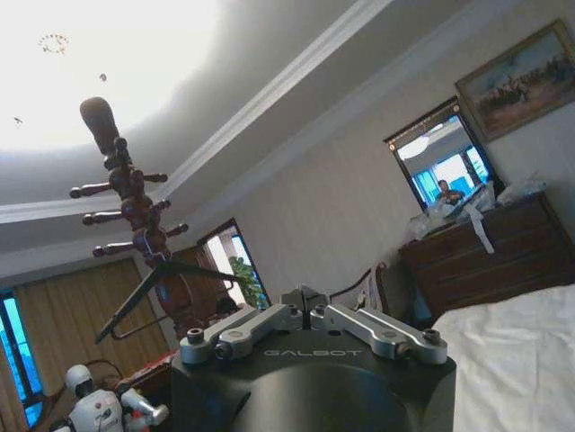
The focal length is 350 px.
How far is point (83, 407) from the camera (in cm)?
218.0
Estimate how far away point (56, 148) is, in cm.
256.3
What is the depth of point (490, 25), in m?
2.923
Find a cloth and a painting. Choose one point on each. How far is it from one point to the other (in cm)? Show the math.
Cloth: at (512, 346), depth ≈ 108.0 cm
Painting: at (526, 83), depth ≈ 284.0 cm
Difference in the image plane ≈ 197.1 cm
Depth difference = 284.0 - 108.0 = 176.0 cm
Distance = sqrt(difference in the image plane^2 + depth difference^2) = sqrt(197.1^2 + 176.0^2) = 264.2 cm
